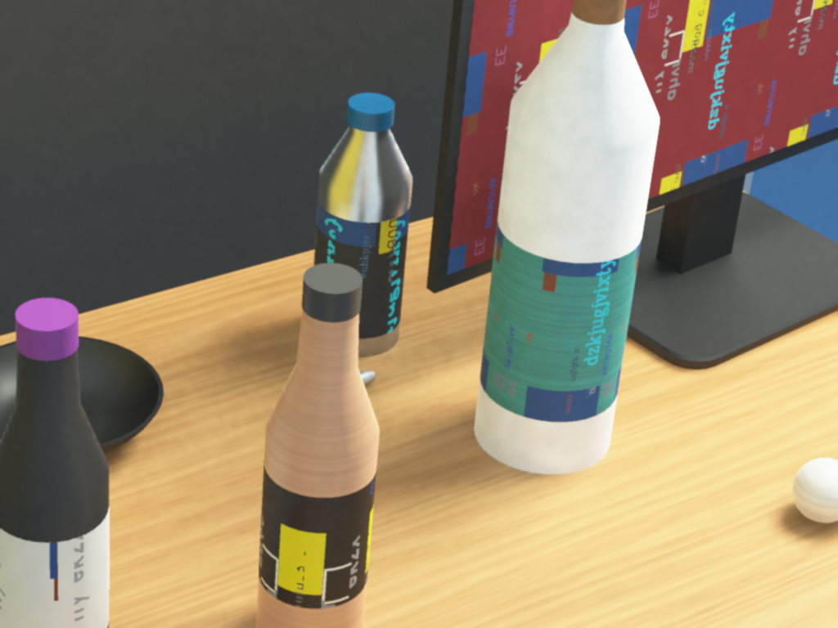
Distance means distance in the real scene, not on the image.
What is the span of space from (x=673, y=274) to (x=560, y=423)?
262 mm

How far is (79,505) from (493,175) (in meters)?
0.40

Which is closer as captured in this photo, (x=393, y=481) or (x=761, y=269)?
(x=393, y=481)

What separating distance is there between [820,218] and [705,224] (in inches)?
59.72

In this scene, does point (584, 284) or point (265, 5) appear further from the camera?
point (265, 5)

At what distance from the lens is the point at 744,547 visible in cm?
130.4

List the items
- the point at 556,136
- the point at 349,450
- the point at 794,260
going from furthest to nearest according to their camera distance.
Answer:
the point at 794,260 → the point at 556,136 → the point at 349,450

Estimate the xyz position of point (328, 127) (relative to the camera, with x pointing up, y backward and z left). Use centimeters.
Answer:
(15.0, -172.6, 7.3)

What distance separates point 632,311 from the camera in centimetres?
150.8

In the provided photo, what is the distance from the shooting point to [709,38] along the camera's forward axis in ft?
4.70

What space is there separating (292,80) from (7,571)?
2.221ft

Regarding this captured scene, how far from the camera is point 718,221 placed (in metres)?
1.56

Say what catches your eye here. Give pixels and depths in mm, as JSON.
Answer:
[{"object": "ball", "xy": [817, 490], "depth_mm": 1309}]

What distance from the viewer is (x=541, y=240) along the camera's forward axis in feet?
4.16

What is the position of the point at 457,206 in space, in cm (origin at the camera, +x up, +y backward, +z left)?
(6.7, -133.9, -2.4)

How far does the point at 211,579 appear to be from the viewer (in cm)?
123.9

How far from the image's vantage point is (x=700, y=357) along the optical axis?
1464 millimetres

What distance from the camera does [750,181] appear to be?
2.97 m
